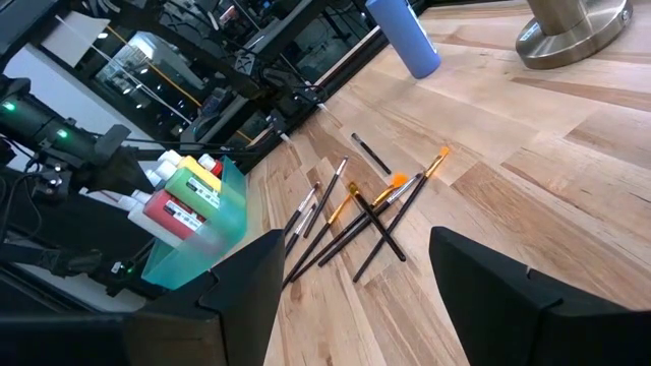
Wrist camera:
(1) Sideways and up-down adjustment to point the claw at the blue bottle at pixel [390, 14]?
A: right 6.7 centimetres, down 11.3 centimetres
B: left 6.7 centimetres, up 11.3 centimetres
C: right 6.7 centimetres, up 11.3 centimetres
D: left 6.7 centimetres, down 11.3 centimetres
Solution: C
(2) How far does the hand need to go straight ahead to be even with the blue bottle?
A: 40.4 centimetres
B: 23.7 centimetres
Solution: A
